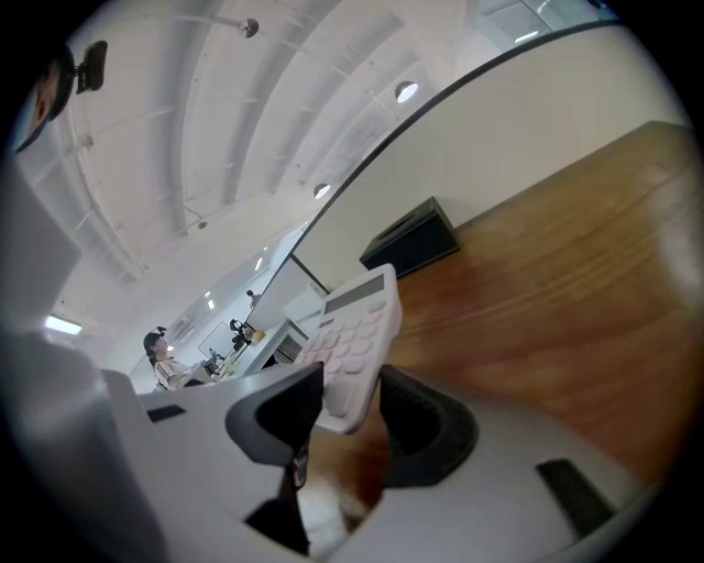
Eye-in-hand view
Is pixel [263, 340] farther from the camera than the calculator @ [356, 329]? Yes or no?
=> yes
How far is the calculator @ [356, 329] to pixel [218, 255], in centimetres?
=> 422.3
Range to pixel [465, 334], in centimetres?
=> 15.9
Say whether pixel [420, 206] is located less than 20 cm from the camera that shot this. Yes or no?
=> no
